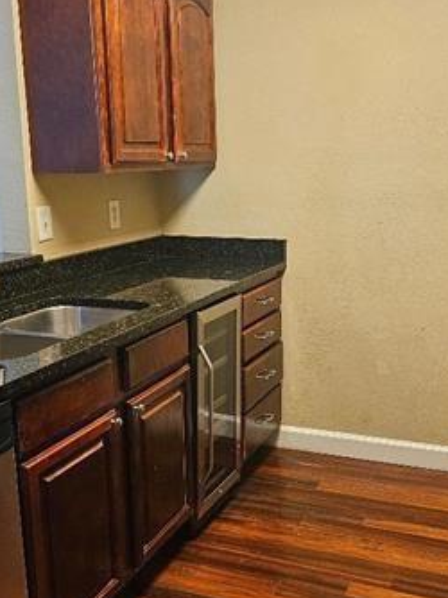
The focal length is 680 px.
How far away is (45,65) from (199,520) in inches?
67.7

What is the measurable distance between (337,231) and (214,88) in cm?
85

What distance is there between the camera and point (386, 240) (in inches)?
115

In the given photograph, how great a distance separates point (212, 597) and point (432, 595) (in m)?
0.71

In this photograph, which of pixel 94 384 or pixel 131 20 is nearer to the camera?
pixel 94 384

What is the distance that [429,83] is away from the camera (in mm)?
2713

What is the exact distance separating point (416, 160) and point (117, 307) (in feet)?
4.54

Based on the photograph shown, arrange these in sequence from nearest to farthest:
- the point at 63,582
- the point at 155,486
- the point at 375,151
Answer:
the point at 63,582
the point at 155,486
the point at 375,151

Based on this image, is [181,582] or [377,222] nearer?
[181,582]

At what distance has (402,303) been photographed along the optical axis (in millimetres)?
2929

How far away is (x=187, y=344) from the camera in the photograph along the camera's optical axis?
7.65 feet

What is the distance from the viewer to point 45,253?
8.66 feet

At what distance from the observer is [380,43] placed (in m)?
2.76

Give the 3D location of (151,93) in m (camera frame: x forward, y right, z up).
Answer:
(2.60, -0.27, 0.78)

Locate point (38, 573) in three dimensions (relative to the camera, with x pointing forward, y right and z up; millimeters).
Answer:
(1686, -448, -669)

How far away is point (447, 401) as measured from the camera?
2.93 metres

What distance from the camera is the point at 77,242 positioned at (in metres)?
2.82

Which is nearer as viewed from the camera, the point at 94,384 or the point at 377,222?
the point at 94,384

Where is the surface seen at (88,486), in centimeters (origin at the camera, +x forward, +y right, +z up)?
(186, -36, -50)

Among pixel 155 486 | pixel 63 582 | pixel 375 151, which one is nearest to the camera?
pixel 63 582

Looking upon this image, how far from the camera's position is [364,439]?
3.12 m

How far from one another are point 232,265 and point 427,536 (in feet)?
4.59

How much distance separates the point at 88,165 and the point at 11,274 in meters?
0.47
